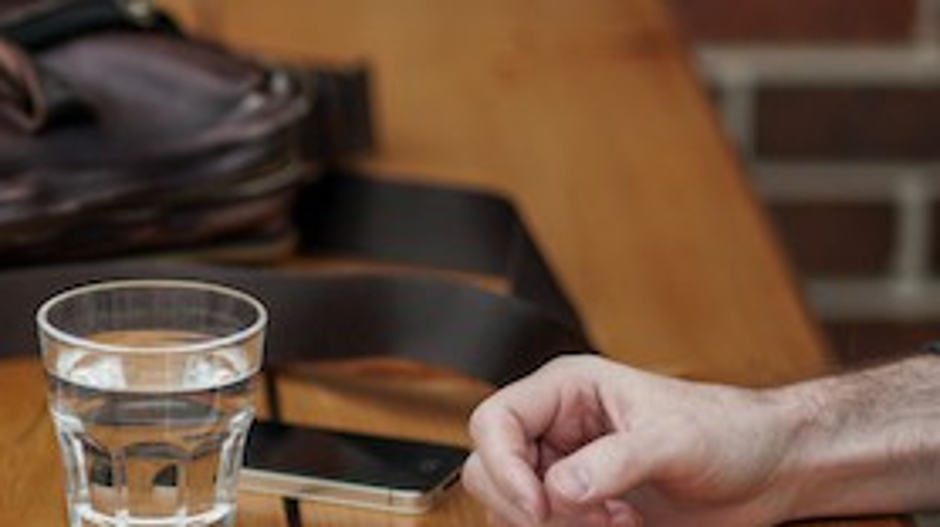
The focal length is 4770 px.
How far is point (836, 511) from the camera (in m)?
1.812
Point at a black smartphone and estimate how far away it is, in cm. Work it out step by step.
Pixel: (346, 467)
Edge pixels: (245, 457), (458, 478)
Apparent size = sqrt((458 - 245)^2 + (478 - 457)^2) = 214 px
Real size ≈ 8.3 cm
Depth = focal length * real size / apparent size = 4770 * 8.3 / 214 = 185.0 cm
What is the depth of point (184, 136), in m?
2.073
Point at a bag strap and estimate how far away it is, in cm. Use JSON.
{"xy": [289, 298], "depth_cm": 202.1}
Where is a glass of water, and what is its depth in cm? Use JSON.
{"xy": [153, 417], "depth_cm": 175.9}
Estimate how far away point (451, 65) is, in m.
2.486
